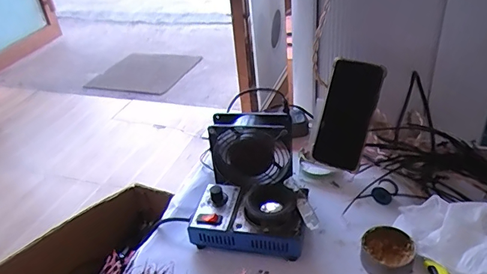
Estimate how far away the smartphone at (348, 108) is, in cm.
65.5
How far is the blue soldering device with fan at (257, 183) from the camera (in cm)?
60.3
